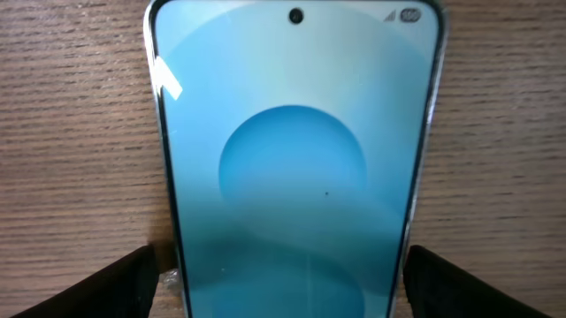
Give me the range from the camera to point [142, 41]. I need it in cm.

7.4 cm.

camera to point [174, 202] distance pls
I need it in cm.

7.9 cm.

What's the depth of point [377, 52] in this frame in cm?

6.6 cm.

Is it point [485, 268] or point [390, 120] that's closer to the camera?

Point [390, 120].

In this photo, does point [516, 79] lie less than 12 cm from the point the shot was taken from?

Yes.

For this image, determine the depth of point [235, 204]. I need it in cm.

7.8 cm.

